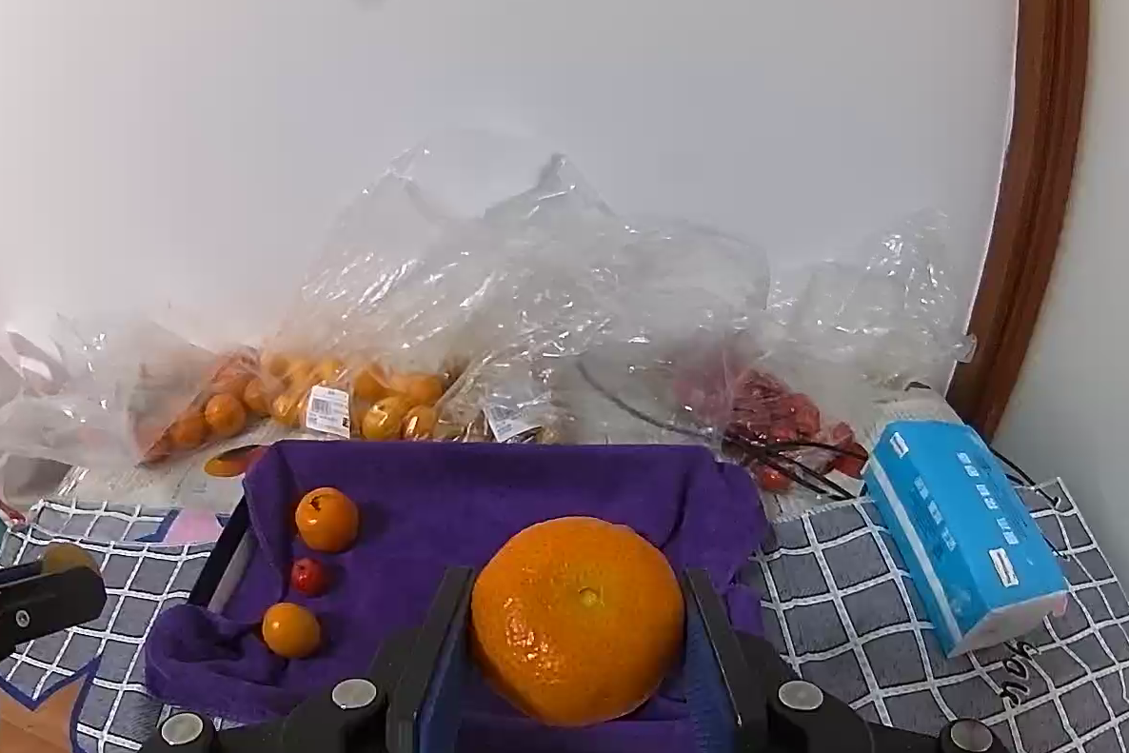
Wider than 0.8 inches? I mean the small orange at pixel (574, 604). Yes.
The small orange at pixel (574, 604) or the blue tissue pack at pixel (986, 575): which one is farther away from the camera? The blue tissue pack.
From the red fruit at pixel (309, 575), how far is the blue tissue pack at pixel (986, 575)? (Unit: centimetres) 40.2 centimetres.
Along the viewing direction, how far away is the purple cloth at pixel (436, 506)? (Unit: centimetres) 40.2 centimetres.
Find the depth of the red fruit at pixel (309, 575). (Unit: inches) 13.0 inches.
